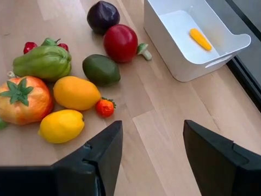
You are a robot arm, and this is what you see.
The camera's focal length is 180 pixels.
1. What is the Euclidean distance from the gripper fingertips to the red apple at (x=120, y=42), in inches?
9.9 inches
